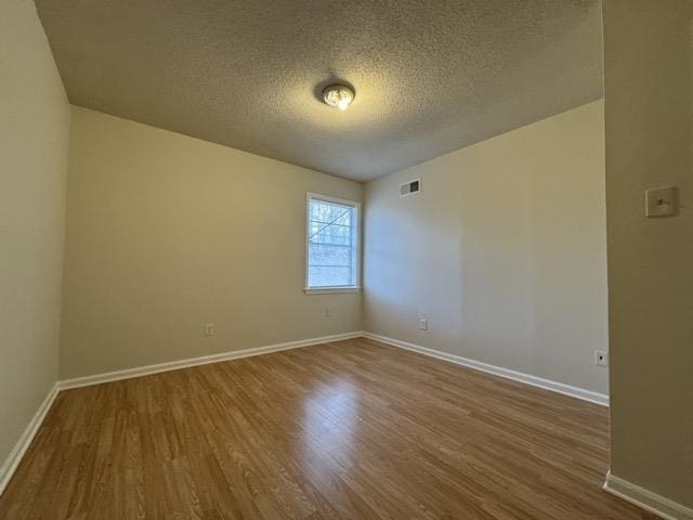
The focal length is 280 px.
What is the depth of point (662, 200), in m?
1.196
